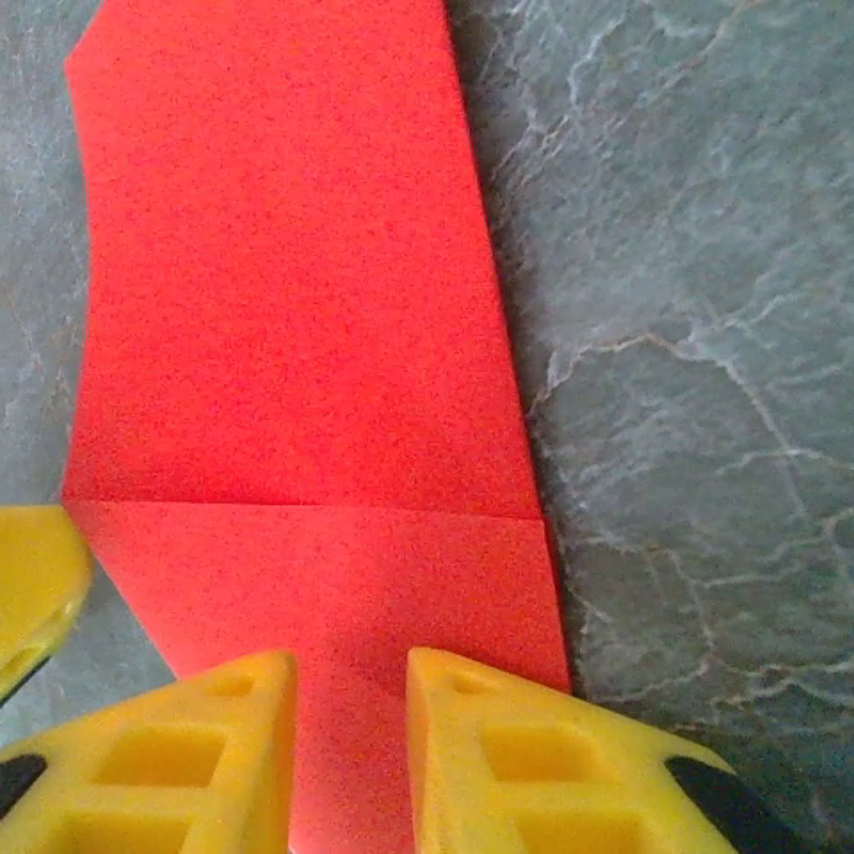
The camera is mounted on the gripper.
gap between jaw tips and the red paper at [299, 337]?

The fingertips are 5.0 centimeters from the red paper at [299, 337].

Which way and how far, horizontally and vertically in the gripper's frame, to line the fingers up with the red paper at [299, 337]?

To line the gripper up with the red paper at [299, 337] in its own frame, it should move 0.8 centimeters left and 3.8 centimeters up.

